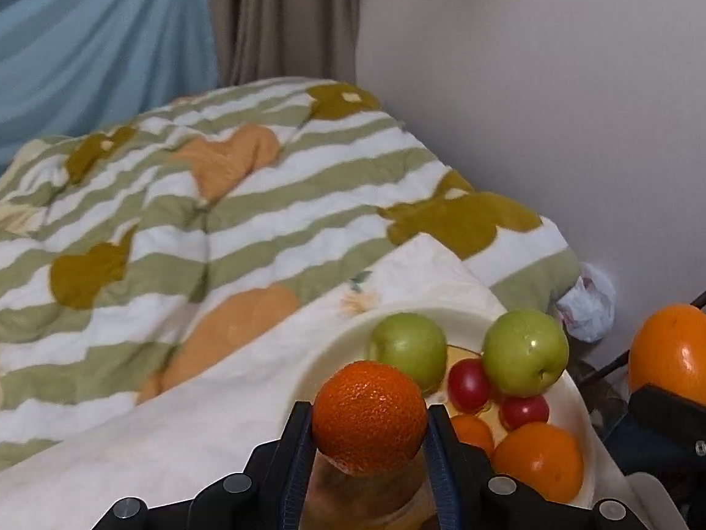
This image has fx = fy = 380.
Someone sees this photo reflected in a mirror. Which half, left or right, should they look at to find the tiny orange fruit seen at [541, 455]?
left
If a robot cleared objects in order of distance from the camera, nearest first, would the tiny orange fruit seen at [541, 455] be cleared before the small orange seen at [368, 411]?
no
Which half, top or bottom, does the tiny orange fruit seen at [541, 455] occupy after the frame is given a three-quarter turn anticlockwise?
bottom
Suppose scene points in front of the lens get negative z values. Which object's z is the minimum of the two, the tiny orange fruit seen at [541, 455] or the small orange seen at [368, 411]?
the tiny orange fruit
